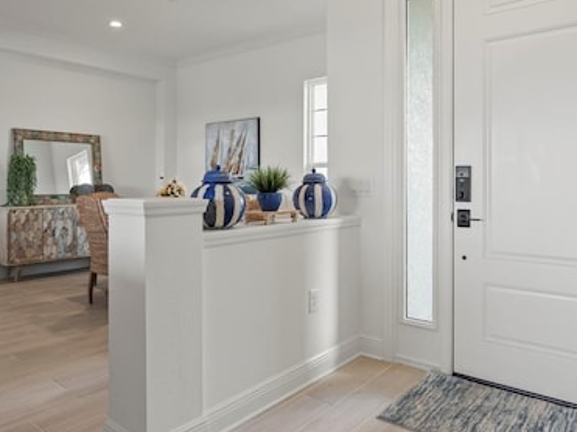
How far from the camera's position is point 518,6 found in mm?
2473

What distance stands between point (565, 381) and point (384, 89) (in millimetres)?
1852

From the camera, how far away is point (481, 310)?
2.69 meters

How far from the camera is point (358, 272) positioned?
314cm

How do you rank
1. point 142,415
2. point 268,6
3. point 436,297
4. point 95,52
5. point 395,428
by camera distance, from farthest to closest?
point 95,52 > point 268,6 > point 436,297 > point 395,428 > point 142,415

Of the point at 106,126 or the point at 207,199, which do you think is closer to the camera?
the point at 207,199

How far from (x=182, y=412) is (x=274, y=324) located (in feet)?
2.17

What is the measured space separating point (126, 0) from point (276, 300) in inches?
148

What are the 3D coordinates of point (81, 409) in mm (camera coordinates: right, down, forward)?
(-1032, 958, 2412)

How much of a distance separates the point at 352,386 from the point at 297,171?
355 centimetres

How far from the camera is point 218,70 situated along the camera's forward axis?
6.65m

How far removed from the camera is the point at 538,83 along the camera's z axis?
8.03ft

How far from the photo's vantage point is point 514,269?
257cm

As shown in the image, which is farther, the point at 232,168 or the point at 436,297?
the point at 232,168

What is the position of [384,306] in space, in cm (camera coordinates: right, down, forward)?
(60, 56, 304)

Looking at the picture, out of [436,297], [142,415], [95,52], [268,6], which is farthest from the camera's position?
[95,52]

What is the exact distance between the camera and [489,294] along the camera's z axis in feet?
8.74

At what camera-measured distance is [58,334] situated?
3.55 metres

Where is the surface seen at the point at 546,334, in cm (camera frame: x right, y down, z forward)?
(132, 60, 250)

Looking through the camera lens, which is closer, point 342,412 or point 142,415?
point 142,415

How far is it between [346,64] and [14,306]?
11.9 feet

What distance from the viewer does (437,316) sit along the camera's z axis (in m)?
2.84

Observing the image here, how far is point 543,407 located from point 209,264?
179 cm
